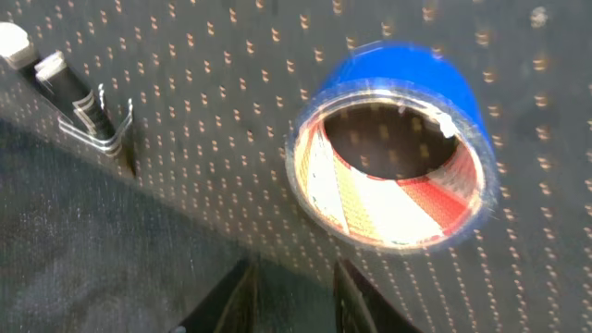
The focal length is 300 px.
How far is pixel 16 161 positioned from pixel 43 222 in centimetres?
8.7

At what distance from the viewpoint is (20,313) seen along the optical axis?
0.242 meters

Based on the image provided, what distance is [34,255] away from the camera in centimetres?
27.0

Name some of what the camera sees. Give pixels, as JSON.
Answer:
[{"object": "tape roll", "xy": [393, 157]}]

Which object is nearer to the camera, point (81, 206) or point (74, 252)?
point (74, 252)

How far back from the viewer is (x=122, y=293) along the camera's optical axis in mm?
266

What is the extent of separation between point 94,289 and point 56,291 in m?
0.028

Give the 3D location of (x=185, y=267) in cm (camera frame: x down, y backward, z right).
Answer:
(9.5, -29.2, -10.5)

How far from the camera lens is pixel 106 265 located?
27.7 centimetres

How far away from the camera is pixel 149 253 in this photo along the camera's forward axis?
0.961 ft

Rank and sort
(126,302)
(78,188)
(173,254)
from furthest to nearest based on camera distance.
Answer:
(78,188) > (173,254) > (126,302)

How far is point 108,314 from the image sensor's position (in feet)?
0.836

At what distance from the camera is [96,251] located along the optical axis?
0.284m

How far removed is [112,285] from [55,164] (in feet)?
0.517

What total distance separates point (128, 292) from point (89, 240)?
2.62 inches

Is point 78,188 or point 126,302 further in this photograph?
point 78,188

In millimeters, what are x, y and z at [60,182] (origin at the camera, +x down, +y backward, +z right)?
(14, -318, -247)

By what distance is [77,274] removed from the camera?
0.268 m
